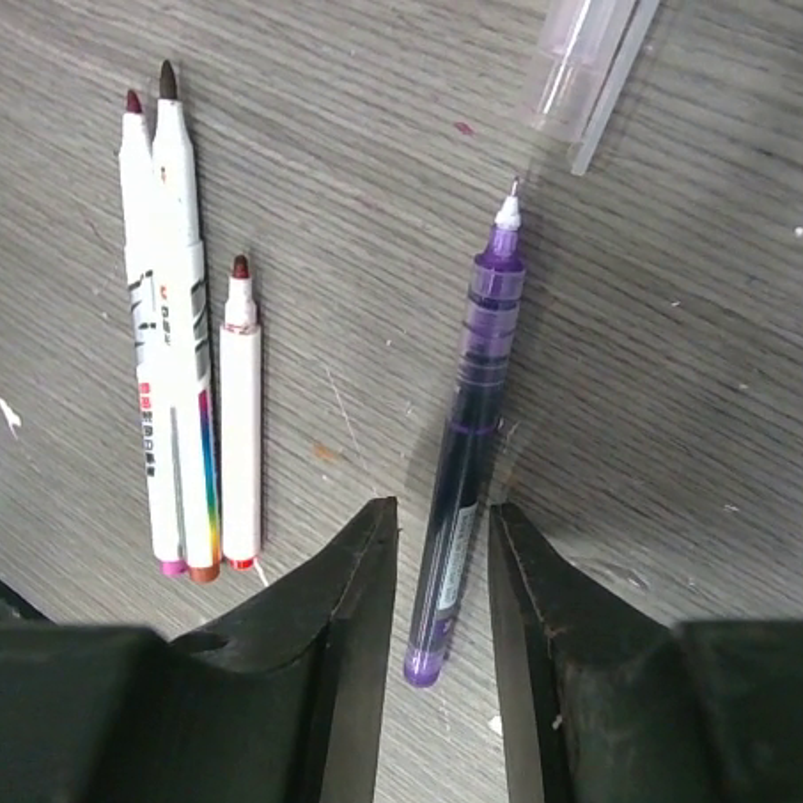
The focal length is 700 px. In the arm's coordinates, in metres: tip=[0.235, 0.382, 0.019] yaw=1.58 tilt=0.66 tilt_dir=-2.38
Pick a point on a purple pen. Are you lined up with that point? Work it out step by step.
Purple pen: at (498, 275)
Going straight down, the gripper lands at: (441, 516)
Gap right in the image ~ 0.013 m
Gap up in the image ~ 0.053 m
Image right, in the arm's axes = (cos(yaw), sin(yaw)) = (cos(1.58), sin(1.58)) = (-0.009, 1.000)
Image up, in the arm's axes = (-sin(yaw), cos(yaw)) = (-1.000, -0.009)
Move = gap right * image right + gap up * image up = 0.013 * (-0.009, 1.000) + 0.053 * (-1.000, -0.009) = (-0.053, 0.013) m
Target = tip + move = (0.235, 0.382) + (-0.053, 0.013) = (0.182, 0.395) m
Distance to move = sqrt((-0.053)**2 + 0.013**2) = 0.055 m
Lined up (within 0.02 m)? 0.055 >= 0.02, so no
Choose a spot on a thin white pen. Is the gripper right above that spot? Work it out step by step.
Thin white pen: at (135, 167)
Going straight down, the gripper lands at: (441, 516)
Gap right in the image ~ -0.072 m
Gap up in the image ~ 0.070 m
Image right, in the arm's axes = (cos(yaw), sin(yaw)) = (cos(1.58), sin(1.58)) = (-0.009, 1.000)
Image up, in the arm's axes = (-sin(yaw), cos(yaw)) = (-1.000, -0.009)
Move = gap right * image right + gap up * image up = -0.072 * (-0.009, 1.000) + 0.070 * (-1.000, -0.009) = (-0.069, -0.073) m
Target = tip + move = (0.235, 0.382) + (-0.069, -0.073) = (0.166, 0.309) m
Distance to move = sqrt((-0.069)**2 + (-0.073)**2) = 0.100 m
Lined up (within 0.02 m)? 0.100 >= 0.02, so no
